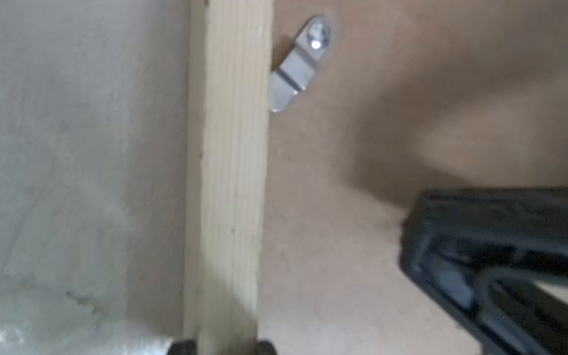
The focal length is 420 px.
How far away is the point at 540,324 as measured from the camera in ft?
0.304

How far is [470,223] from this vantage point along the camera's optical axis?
3.37 inches

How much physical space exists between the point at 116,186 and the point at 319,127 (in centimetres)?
5.3

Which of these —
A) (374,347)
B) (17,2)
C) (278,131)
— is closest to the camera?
(17,2)

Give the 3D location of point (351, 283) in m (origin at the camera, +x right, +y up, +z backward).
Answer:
(0.018, -0.027, -0.127)

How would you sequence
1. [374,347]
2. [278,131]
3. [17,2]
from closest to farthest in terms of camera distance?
[17,2]
[278,131]
[374,347]

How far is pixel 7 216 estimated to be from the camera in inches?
3.58

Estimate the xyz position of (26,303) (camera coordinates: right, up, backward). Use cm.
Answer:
(-6.3, -2.8, -9.7)

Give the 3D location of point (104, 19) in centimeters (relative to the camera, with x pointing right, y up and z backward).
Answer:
(-4.1, 3.4, -8.8)

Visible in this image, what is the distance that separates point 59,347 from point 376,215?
89 mm

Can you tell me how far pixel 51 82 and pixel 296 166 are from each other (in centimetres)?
6.3

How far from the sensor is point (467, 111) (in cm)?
12.3

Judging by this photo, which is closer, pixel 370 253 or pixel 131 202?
pixel 131 202

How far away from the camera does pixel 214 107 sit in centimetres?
8.3

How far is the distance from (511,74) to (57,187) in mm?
124

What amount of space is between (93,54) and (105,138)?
0.018 meters

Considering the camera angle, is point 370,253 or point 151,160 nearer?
point 151,160

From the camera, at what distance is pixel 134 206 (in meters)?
0.101

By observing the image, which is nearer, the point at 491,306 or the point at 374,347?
the point at 491,306

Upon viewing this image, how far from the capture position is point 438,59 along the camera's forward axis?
0.116 m

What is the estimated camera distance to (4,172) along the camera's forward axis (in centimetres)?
8.8

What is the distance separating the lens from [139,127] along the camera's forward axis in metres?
0.097
